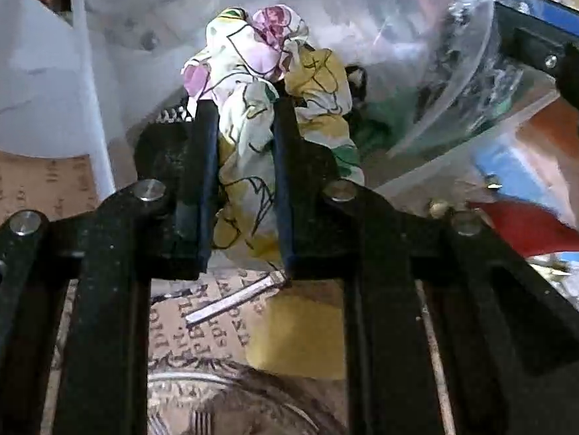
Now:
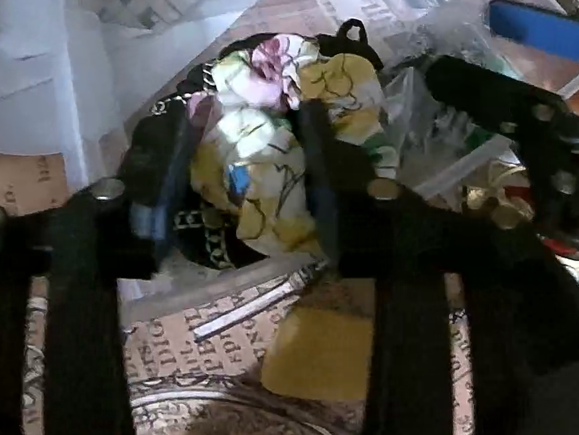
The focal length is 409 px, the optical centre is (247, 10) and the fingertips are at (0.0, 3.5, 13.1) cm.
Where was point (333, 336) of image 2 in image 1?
[308, 323]
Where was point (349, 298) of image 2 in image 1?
[323, 294]
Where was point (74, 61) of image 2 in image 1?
[95, 75]
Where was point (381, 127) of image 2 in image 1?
[350, 139]
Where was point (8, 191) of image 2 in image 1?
[19, 190]
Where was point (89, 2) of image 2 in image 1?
[97, 24]
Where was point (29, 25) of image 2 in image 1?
[41, 42]
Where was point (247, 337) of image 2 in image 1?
[232, 323]
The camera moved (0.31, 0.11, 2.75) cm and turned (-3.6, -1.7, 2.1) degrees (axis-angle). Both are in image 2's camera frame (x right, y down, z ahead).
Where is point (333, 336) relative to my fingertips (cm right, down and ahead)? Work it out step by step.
In image 1: (308, 323)
Lens distortion: too large to triangulate
Depth ≈ 10.3 cm
Right of the camera ≈ 2.9 cm
Down from the camera ≈ 11.0 cm
Offset = (right, down, depth) − fingertips = (2.9, 11.0, 10.3) − (0.0, 3.5, 13.1) = (2.9, 7.5, -2.8) cm
Between the fingers? no
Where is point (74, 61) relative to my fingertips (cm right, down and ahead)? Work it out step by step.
In image 1: (95, 75)
Lens distortion: large, but it mostly cancels out here
Corrected for the turn = (95, 75) rotated by (3.6, 1.7, -2.1) degrees = (112, 54)
Shift in x = 112 − 74 = 38 px
Pixels from centre = 112 − 247 = -135 px
Depth = (focal length × move right − pixels from centre × move ahead) ÷ shift = (409 × 0.31 − (-135) × 2.75) ÷ 38 = (126.79 − (-371.25)) ÷ 38 = 498.04 ÷ 38 = 13.1 cm
Right of the camera ≈ -6.0 cm
Down from the camera ≈ 1.8 cm
Offset = (right, down, depth) − fingertips = (-6.0, 1.8, 13.1) − (0.0, 3.5, 13.1) = (-6.0, -1.7, 0.0) cm
Between the fingers? no
